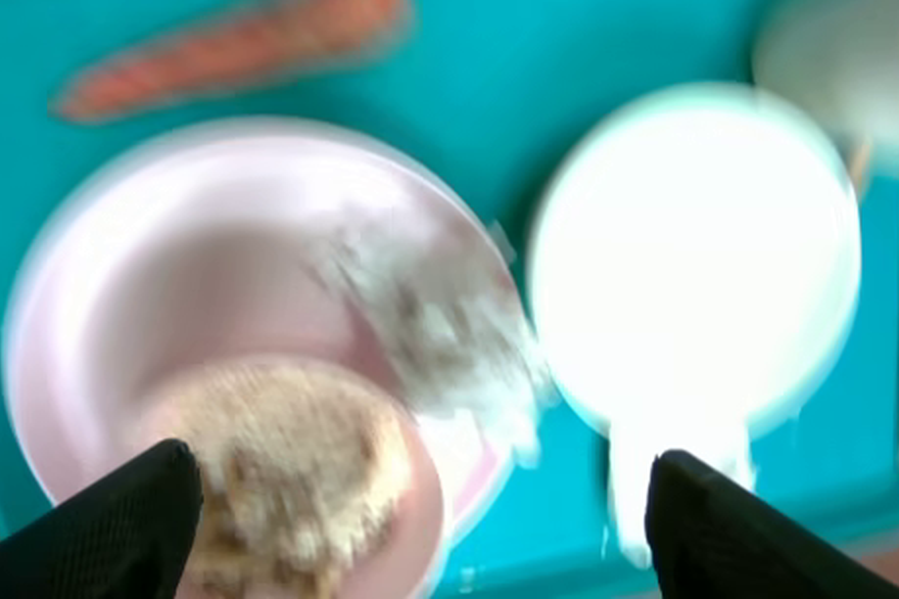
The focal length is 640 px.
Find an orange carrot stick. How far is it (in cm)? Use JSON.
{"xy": [337, 12], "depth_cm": 20.1}
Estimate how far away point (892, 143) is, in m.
0.191
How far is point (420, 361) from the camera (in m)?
0.245
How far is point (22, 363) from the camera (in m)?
0.223
